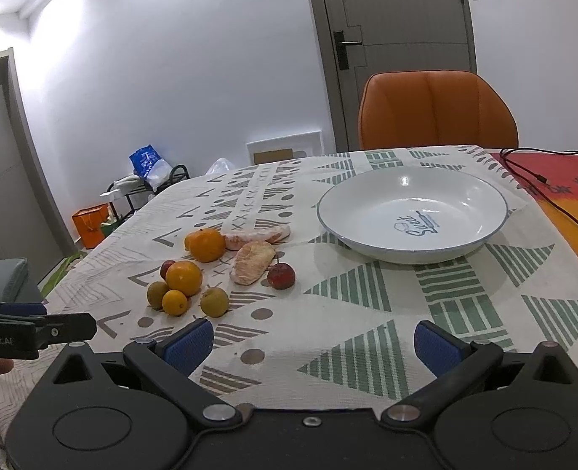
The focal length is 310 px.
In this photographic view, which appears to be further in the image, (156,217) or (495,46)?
(495,46)

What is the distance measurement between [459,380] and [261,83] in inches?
74.00

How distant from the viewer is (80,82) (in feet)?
5.875

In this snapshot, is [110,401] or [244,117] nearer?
[110,401]

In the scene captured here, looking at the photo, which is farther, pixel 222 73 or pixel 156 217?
pixel 222 73

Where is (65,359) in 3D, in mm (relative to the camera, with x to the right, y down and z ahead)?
(-65, 35, 69)

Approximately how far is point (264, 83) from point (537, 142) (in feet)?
4.789

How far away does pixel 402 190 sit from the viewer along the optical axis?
388 millimetres

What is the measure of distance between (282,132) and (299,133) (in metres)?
0.104

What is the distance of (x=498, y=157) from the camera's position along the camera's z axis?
490mm

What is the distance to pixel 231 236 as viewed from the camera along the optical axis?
14.51 inches

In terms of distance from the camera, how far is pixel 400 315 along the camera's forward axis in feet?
0.752

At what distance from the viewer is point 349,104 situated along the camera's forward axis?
1662mm

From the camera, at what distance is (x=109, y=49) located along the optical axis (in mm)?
1649

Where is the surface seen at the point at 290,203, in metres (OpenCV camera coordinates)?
(0.002, -0.045, 0.449)

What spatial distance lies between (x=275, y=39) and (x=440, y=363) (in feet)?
6.083

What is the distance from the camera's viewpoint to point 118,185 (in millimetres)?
1959

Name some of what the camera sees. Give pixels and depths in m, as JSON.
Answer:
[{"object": "white plate", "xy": [345, 213], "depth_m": 0.360}]
